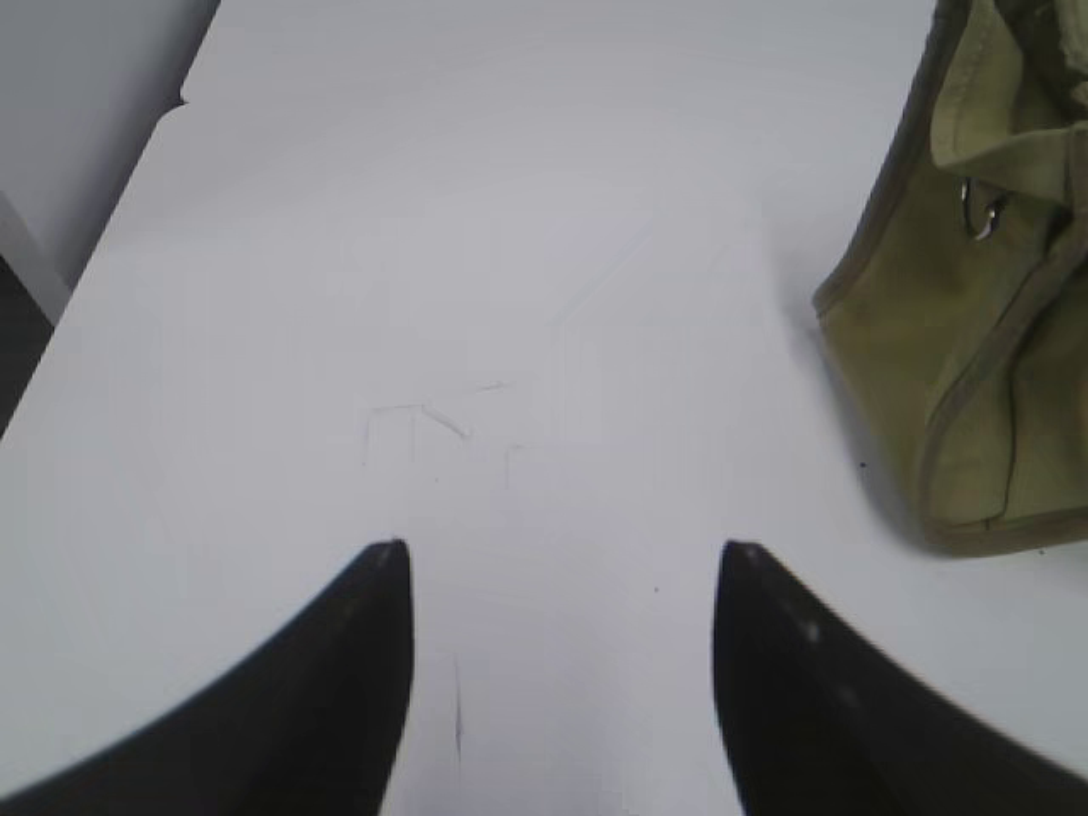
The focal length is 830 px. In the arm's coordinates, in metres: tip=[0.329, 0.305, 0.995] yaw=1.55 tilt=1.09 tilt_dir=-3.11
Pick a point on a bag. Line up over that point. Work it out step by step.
Bag: at (969, 325)
Where the gripper would land: below the image
Gap right in the image ≈ 0.148 m
Gap up in the image ≈ 0.178 m
Image right, in the arm's axes = (cos(yaw), sin(yaw)) = (cos(1.55), sin(1.55)) = (0.021, 1.000)
Image up, in the arm's axes = (-sin(yaw), cos(yaw)) = (-1.000, 0.021)
Move = gap right · image right + gap up · image up = 0.148 · (0.021, 1.000) + 0.178 · (-1.000, 0.021) = (-0.175, 0.152) m
New position = tip + move = (0.329, 0.305) + (-0.175, 0.152) = (0.154, 0.457) m
Distance to move = √((-0.175)² + 0.152²) = 0.232 m
Already lined up (within 0.02 m)? 0.232 ≥ 0.02, so no
